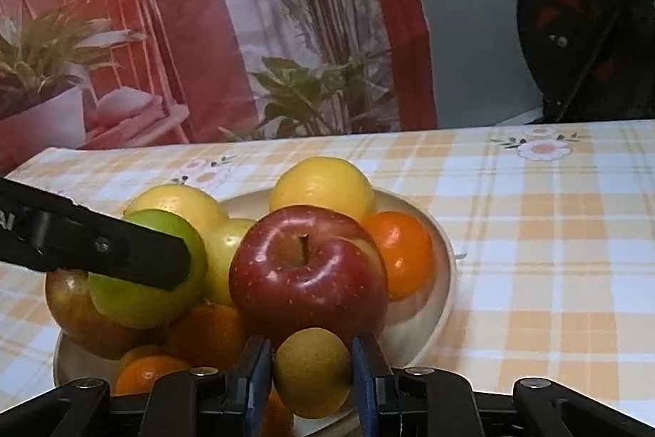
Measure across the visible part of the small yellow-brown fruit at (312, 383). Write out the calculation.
True span ~ 2.5 cm
Opposite edges: (312, 328), (312, 420)
Apparent span = 420 - 328 = 92 px
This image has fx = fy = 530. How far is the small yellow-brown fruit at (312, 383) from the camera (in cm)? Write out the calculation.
Depth = focal length * true span / apparent span = 530 * 2.5 / 92 = 14.4 cm
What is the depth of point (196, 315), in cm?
20.7
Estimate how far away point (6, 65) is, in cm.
61.8
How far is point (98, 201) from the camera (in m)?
0.449
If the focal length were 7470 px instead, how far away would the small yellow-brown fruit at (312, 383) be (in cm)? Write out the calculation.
Depth = focal length * true span / apparent span = 7470 * 2.5 / 92 = 203.0 cm
